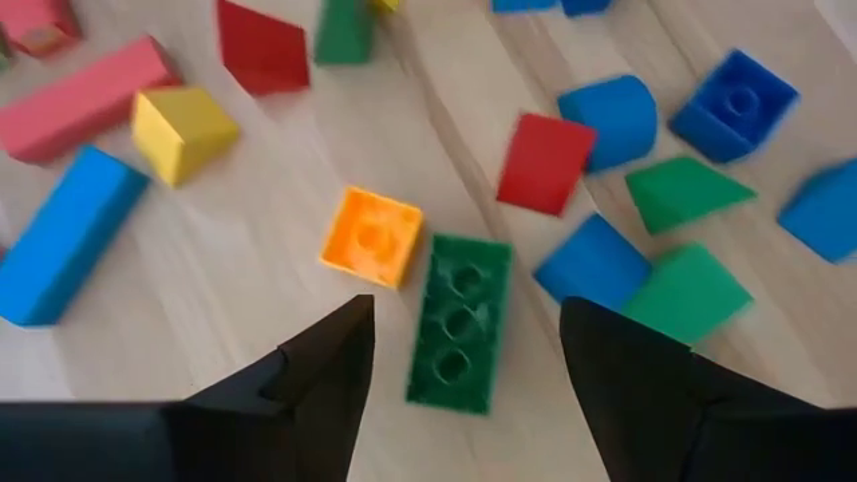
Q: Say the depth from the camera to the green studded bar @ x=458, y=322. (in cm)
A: 16.0 cm
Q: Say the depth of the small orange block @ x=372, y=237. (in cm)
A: 17.4 cm
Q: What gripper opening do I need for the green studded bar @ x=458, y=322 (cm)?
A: 3.0 cm
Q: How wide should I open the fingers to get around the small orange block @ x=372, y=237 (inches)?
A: 1.4 in
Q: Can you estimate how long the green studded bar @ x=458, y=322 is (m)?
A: 0.062 m
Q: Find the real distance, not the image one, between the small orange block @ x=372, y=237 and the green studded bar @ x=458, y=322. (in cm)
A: 4.8 cm
